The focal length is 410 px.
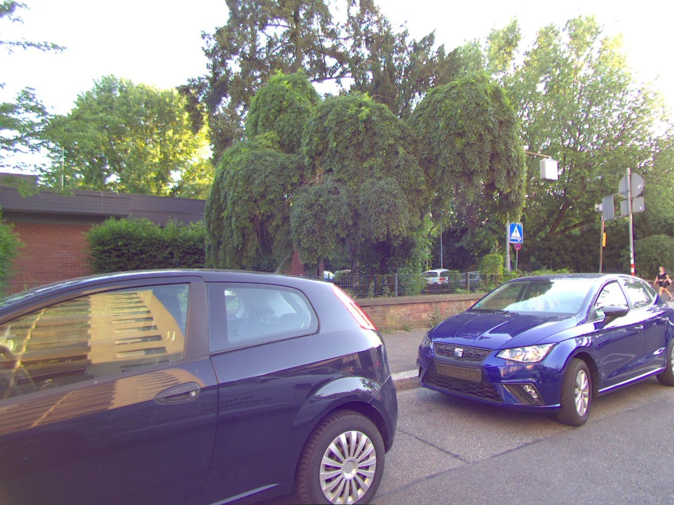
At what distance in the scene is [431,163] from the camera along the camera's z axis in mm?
9438

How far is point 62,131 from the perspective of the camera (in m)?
9.02

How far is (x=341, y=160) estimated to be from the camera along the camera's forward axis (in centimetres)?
930

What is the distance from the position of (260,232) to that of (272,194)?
183cm

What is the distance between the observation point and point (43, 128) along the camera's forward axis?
9.04 metres

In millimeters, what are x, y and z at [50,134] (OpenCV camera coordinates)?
(-6572, -2617, 9500)

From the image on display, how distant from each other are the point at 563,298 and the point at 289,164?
633cm

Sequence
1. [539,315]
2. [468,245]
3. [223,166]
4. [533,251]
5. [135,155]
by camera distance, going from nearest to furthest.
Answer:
[539,315] < [223,166] < [533,251] < [468,245] < [135,155]

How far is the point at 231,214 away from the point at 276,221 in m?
1.04

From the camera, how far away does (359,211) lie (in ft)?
28.8

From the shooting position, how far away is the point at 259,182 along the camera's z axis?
9.54 meters

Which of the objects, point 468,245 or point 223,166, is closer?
point 223,166

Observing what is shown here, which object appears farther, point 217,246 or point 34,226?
point 34,226

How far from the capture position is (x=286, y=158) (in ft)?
32.4

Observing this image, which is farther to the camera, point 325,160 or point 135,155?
point 135,155

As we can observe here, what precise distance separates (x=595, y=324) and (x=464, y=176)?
5.26 m

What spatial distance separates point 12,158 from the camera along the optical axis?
30.5 ft

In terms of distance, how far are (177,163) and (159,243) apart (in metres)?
33.1

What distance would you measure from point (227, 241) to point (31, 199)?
817cm

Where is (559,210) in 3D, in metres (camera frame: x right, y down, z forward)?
(17.10, -3.14, 32.01)

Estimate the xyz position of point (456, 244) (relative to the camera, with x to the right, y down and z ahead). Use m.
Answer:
(11.87, -0.81, 41.30)

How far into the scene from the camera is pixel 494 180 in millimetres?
8996

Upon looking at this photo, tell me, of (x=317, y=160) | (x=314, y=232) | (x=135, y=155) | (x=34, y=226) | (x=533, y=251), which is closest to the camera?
(x=314, y=232)
